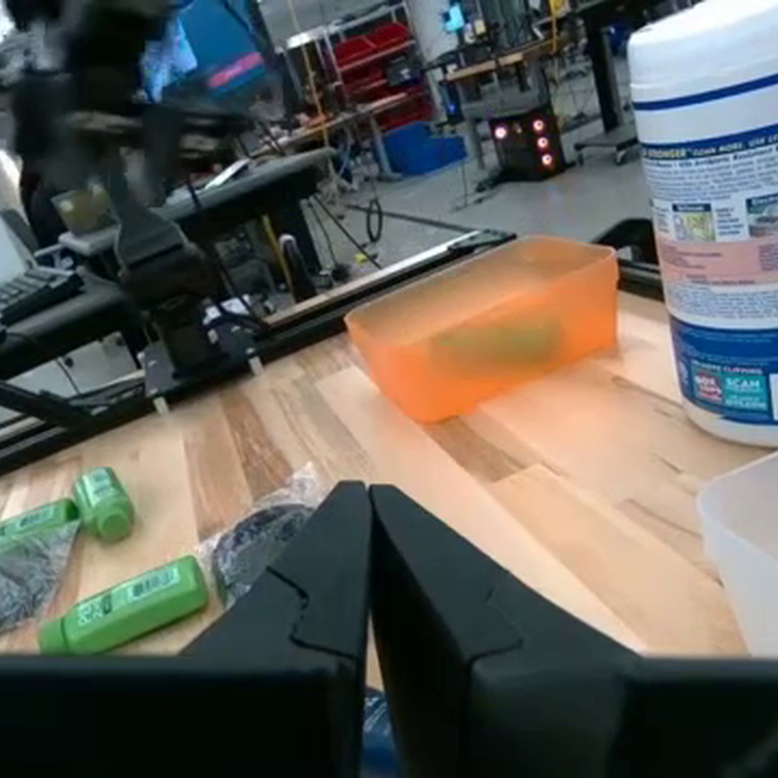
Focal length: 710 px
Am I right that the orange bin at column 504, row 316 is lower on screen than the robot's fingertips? no
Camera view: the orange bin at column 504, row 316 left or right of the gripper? right
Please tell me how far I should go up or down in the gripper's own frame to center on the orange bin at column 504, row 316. down: 6.2 cm
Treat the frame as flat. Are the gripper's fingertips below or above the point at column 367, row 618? above
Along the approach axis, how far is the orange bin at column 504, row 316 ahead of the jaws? around 36.3 cm
